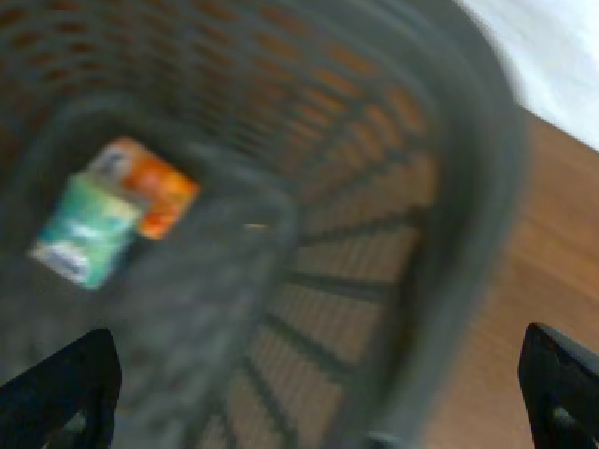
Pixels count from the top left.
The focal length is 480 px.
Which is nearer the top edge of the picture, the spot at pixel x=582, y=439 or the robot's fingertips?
the robot's fingertips
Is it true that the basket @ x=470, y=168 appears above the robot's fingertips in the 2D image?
yes
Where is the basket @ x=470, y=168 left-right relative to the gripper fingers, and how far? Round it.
right 6 centimetres
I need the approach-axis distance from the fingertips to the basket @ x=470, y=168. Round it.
9 centimetres
